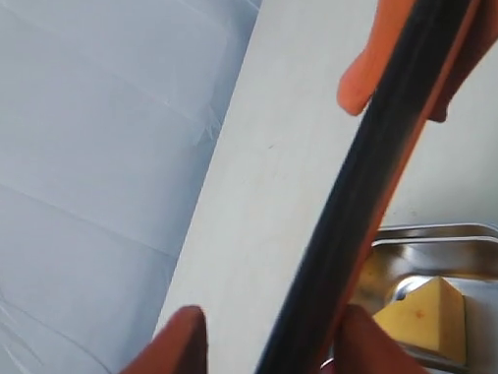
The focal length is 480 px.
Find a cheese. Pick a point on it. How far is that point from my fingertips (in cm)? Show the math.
Where the fingertips would meet: at (270, 343), depth ≈ 12.0 cm
Cheese: at (427, 320), depth ≈ 30.8 cm
Forward = object depth − fingertip depth = 30.8 − 12.0 = 18.8 cm
Right of the fingertips ≈ 10.2 cm
Down from the fingertips ≈ 3.5 cm
Straight-line distance = √(forward² + right² + down²) = √(18.8² + 10.2² + 3.5²) = 21.7 cm
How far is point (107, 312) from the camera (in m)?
0.685
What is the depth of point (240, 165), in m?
0.684
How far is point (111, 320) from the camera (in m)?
0.687
